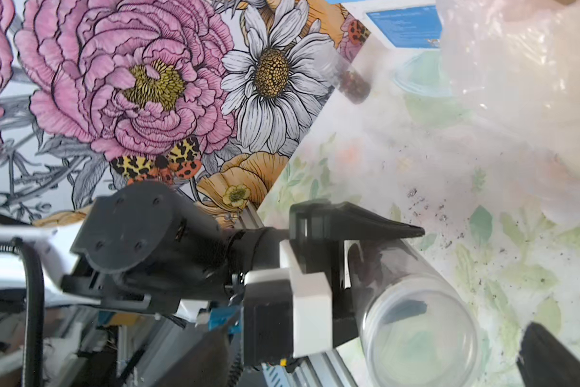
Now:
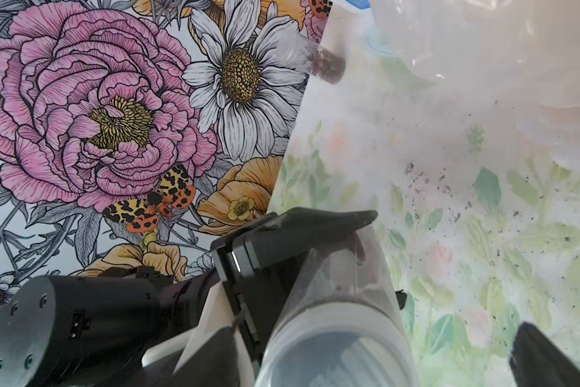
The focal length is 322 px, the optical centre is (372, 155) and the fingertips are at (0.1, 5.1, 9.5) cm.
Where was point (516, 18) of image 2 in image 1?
[554, 75]
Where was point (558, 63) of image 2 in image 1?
[574, 116]
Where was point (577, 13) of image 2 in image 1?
out of view
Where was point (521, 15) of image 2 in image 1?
[559, 74]
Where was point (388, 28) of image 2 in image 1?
[452, 61]
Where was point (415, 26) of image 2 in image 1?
[479, 63]
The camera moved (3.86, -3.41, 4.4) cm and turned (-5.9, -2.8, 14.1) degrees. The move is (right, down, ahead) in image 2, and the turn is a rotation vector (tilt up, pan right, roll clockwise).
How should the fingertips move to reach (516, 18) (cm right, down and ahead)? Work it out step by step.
Same point in image 1: (554, 75)
Lens distortion: small
Corrected for the turn = (554, 75) rotated by (5.9, 2.8, -14.1) degrees = (552, -11)
Shift in x = 552 - 516 = 36 px
Pixels from centre = 552 - 372 = 180 px
Depth = (focal length × move right - pixels from centre × move ahead) / shift = (322 × 3.86 - 180 × 4.4) / 36 = (1242.92 - 792) / 36 = 450.92 / 36 = 12.5 cm
Right of the camera ≈ 5.6 cm
Down from the camera ≈ -4.9 cm
From the fingertips = (right, down, depth) - fingertips = (5.6, -4.9, 12.5) - (0.1, 5.1, 9.5) = (5.5, -10.0, 3.0) cm
Between the fingers? no
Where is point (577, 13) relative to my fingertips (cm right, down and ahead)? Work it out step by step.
Same point in image 1: out of view, so can't triangulate
Depth ≈ 11.6 cm
Right of the camera ≈ 7.4 cm
Down from the camera ≈ -4.8 cm
From the fingertips = (right, down, depth) - fingertips = (7.4, -4.8, 11.6) - (0.1, 5.1, 9.5) = (7.3, -9.9, 2.1) cm
Between the fingers? no
